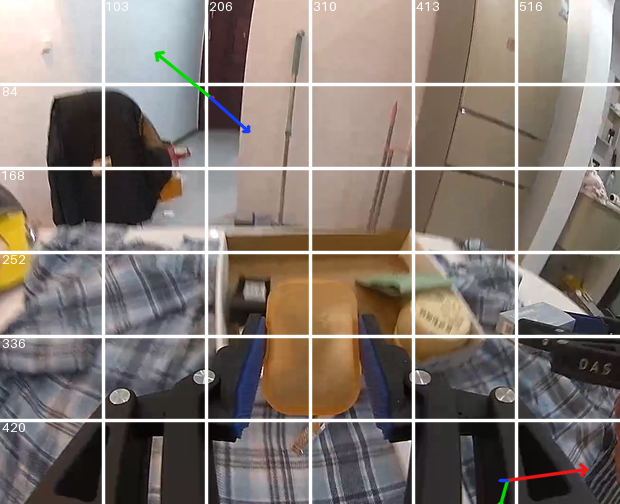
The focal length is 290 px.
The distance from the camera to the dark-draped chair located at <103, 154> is 38.9 inches.
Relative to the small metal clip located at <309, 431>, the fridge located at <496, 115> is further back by 28.6 inches.
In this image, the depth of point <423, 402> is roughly 2.6 inches.
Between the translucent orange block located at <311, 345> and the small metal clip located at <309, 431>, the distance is 4.7 inches.
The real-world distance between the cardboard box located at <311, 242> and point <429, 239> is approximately 9.5 inches.
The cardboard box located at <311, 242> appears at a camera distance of 13.7 inches.
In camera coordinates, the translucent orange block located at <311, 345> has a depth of 4.6 inches.
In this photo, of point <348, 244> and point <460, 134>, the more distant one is point <460, 134>.
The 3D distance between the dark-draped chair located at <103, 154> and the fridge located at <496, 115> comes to 65.8 inches.
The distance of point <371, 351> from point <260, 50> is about 61.2 inches.
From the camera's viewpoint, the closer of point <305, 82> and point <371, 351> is point <371, 351>.
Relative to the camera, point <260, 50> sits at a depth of 47.5 inches.
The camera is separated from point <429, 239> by 18.7 inches.
